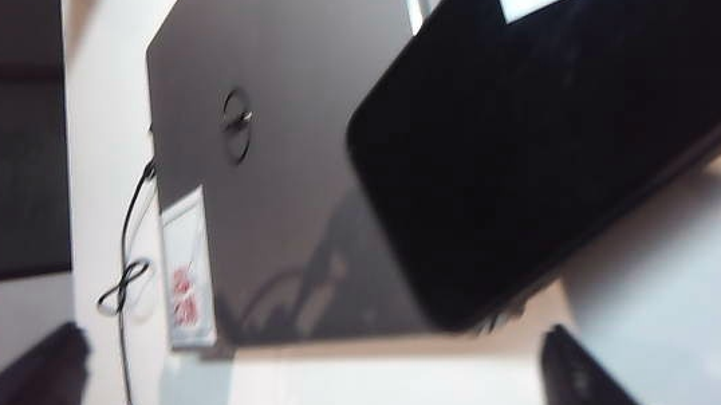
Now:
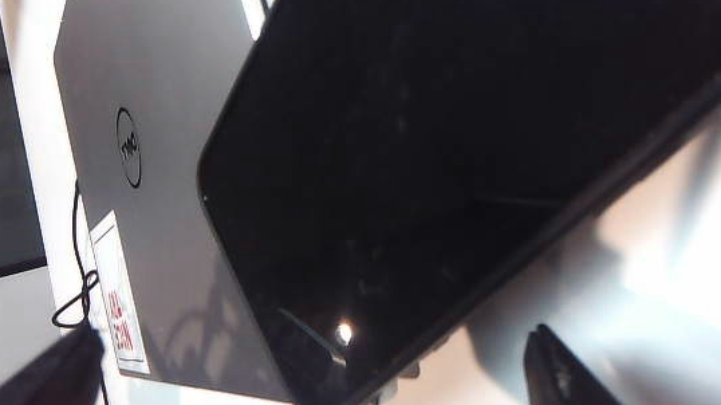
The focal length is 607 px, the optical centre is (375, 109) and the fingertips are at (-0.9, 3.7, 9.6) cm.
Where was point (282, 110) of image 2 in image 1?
[449, 69]
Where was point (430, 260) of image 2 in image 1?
[579, 186]
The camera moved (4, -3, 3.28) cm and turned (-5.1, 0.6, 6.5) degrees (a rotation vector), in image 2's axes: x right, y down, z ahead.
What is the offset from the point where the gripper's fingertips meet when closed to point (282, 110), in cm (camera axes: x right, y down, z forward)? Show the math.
In image 1: (449, 69)
Lens distortion: small
Corrected for the turn = (449, 69) rotated by (5.1, -0.6, -6.5) degrees = (435, 7)
Disparity in x = 435 - 282 = 153 px
Pixels from centre = 435 - 375 = 60 px
Depth = (focal length * move right - pixels from centre * move ahead) / disparity = (607 * 4 - 60 * 3.28) / 153 = (2428 - 196.8) / 153 = 2231.2 / 153 = 14.6 cm
Right of the camera = (x - centre x) * depth / focal length = (282 - 375) * 14.6 / 607 = -2.2 cm
Down from the camera = (y - centre y) * depth / focal length = (110 - 109) * 14.6 / 607 = 0.0 cm
Offset = (right, down, depth) - fingertips = (-2.2, 0.0, 14.6) - (-0.9, 3.7, 9.6) = (-1.3, -3.7, 5.0) cm
If I closed now, would that point be between the fingertips? no
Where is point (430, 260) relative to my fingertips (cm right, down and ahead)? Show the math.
In image 1: (579, 186)
Lens distortion: small
Corrected for the turn = (579, 186) rotated by (5.1, -0.6, -6.5) degrees = (575, 109)
Disparity in y = 109 - 260 = -151 px
Pixels from centre = 109 - 109 = 0 px
Depth = (focal length * move down - pixels from centre * move ahead) / disparity = (607 * (-3) - 0 * 3.28) / (-151) = (-1821 - 0) / (-151) = -1821 / (-151) = 12.1 cm
Right of the camera = (x - centre x) * depth / focal length = (430 - 375) * 12.1 / 607 = 1.1 cm
Down from the camera = (y - centre y) * depth / focal length = (260 - 109) * 12.1 / 607 = 3.0 cm
Offset = (right, down, depth) - fingertips = (1.1, 3.0, 12.1) - (-0.9, 3.7, 9.6) = (2.0, -0.7, 2.5) cm
If I closed now, would that point be between the fingertips? no
